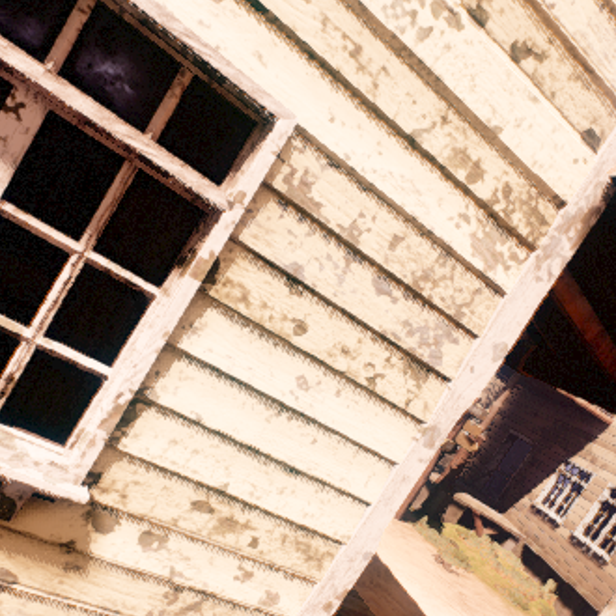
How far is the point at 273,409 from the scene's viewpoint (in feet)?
7.53

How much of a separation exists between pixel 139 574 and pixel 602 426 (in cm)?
1611

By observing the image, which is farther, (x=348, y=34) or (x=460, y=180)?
(x=460, y=180)

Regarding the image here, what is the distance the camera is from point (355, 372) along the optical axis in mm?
2388

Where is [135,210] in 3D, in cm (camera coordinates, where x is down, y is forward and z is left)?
(-33, 209, 61)

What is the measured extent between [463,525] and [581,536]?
286cm

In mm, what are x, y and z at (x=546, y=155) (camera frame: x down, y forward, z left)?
(-584, 2498, -931)

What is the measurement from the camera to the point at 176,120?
82.7 inches

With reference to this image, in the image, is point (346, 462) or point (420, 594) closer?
point (346, 462)

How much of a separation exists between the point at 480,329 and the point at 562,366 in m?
2.51

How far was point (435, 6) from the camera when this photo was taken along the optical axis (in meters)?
2.18

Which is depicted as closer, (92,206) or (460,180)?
(460,180)

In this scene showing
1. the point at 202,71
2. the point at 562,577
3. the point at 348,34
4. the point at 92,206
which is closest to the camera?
the point at 202,71

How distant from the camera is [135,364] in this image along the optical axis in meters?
2.00

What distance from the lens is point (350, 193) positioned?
7.29 ft

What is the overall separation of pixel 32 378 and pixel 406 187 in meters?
1.53

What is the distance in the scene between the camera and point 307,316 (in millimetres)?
2260

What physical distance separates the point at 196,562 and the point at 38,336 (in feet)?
3.62

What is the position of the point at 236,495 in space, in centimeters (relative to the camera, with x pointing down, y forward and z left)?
(75, 230, 29)

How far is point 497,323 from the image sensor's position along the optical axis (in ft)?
8.47

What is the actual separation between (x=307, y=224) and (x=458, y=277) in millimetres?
704

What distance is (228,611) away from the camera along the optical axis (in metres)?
2.43

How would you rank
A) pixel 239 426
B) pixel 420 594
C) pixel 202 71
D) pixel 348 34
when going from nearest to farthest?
pixel 202 71 → pixel 348 34 → pixel 239 426 → pixel 420 594
